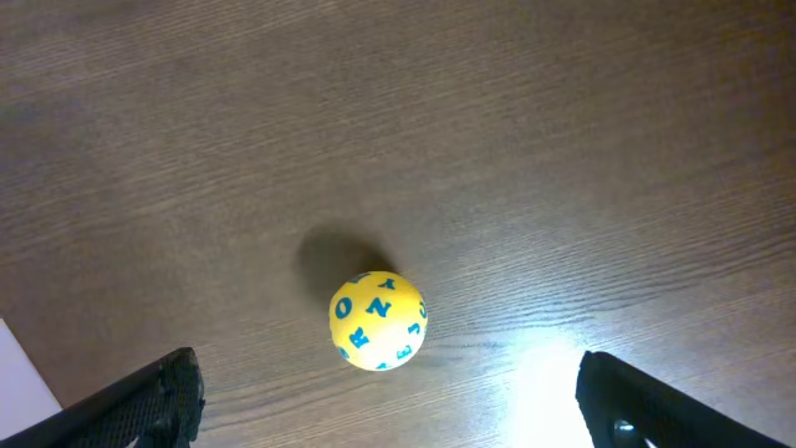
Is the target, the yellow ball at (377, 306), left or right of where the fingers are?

Left

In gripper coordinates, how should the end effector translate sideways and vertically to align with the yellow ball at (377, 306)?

Left 1.1 centimetres and down 7.9 centimetres

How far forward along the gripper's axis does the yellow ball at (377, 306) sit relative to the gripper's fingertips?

13.2 centimetres

